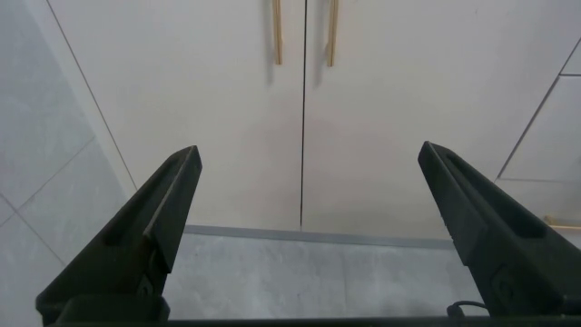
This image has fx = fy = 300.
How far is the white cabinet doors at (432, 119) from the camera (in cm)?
51.3
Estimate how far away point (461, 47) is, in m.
0.432
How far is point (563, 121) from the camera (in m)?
0.496
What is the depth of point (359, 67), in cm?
46.5
